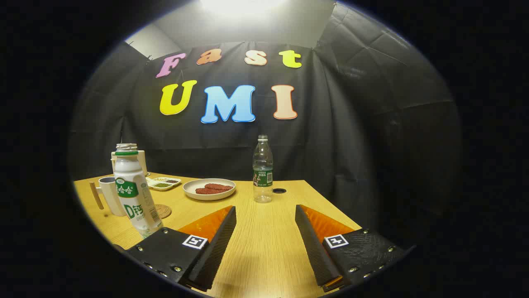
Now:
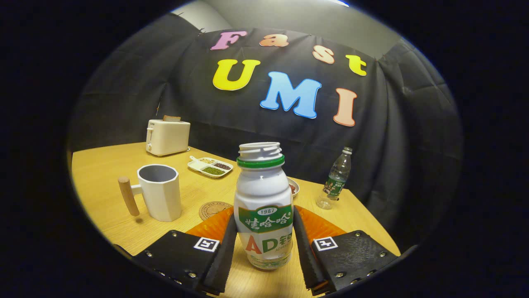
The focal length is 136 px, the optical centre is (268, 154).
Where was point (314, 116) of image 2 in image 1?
[253, 118]
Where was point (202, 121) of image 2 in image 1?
[156, 147]
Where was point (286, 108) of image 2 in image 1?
[224, 118]
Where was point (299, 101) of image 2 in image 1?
[236, 108]
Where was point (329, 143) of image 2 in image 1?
[275, 140]
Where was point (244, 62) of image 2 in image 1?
[183, 84]
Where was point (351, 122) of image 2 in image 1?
[293, 115]
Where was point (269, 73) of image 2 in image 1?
[205, 90]
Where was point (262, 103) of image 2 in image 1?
[202, 119]
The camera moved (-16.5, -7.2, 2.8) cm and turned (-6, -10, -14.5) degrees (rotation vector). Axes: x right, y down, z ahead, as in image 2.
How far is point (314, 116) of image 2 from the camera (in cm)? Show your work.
In image 1: (253, 118)
Lens distortion: too large to triangulate
Depth by eye: about 77.5 cm
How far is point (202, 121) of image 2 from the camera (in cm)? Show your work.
In image 1: (156, 147)
Lens distortion: too large to triangulate
Depth by eye: about 87.0 cm
